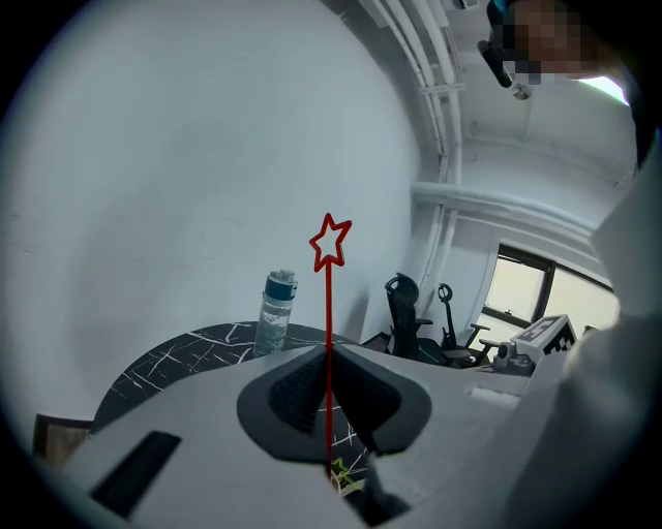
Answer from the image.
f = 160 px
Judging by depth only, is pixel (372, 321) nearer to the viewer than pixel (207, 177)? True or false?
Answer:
false
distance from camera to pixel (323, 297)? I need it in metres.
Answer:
0.986 m
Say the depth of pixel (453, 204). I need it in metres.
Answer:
1.454 m
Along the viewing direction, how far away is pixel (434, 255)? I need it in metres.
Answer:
1.670 m
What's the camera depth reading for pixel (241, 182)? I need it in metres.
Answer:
0.460 m
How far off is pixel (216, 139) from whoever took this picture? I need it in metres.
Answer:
0.344 m
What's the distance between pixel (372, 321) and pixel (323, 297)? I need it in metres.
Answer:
1.057 m
